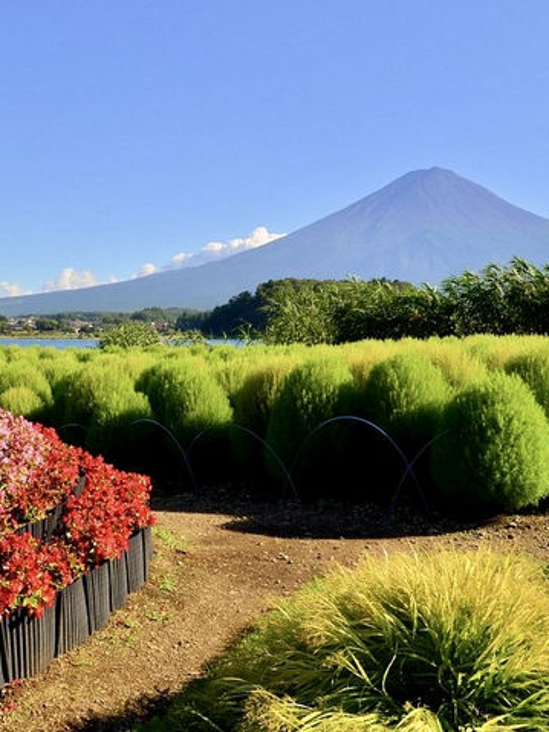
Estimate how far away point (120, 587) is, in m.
4.344
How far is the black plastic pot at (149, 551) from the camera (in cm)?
488.9
